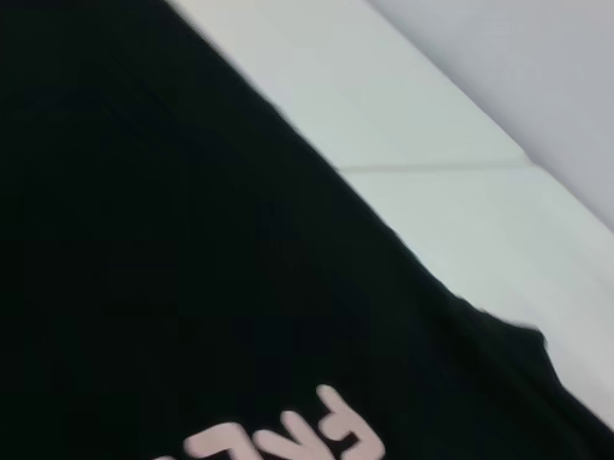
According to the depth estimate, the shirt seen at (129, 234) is 0.403 m from the camera.
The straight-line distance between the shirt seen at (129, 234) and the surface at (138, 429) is 0.122 m.
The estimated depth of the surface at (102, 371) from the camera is 0.328 m.
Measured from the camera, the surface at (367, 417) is 0.400 m away.
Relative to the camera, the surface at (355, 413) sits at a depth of 0.397 m.
